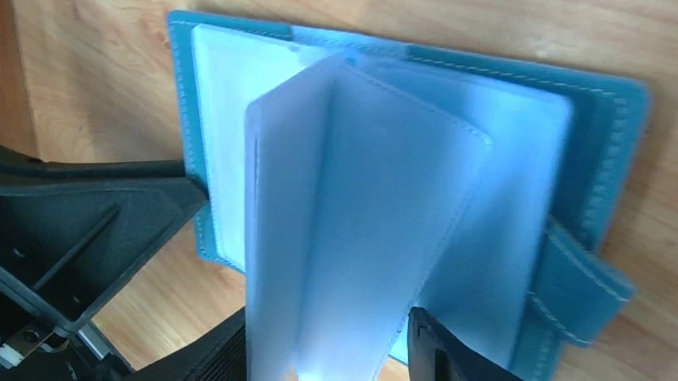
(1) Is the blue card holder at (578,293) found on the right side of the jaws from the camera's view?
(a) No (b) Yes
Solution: b
